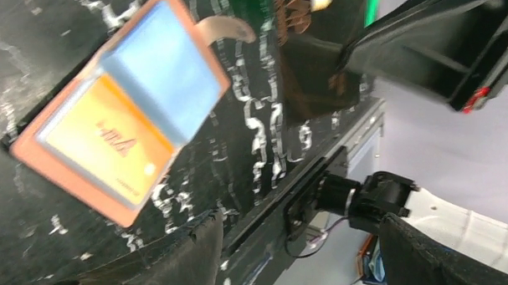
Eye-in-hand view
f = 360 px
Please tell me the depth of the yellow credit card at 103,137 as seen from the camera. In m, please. about 0.242 meters
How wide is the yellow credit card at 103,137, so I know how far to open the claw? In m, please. about 0.057 meters
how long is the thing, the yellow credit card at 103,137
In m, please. about 0.084 meters
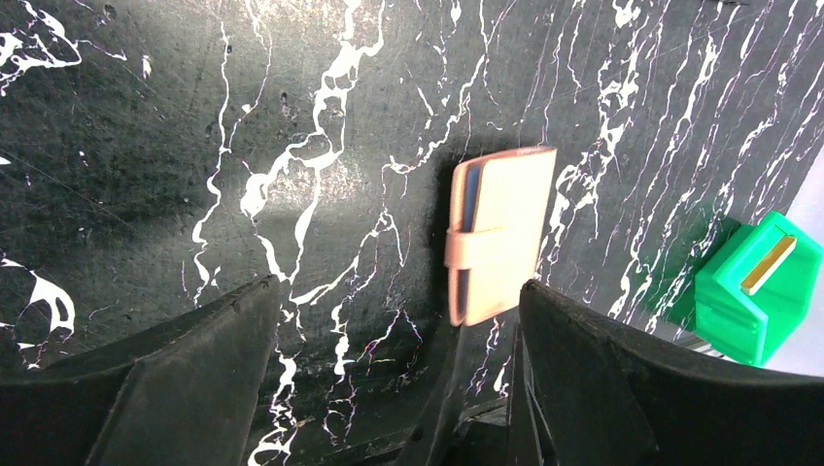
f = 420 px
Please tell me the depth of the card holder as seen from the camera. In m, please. about 0.240 meters
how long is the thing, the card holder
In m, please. about 0.110 meters
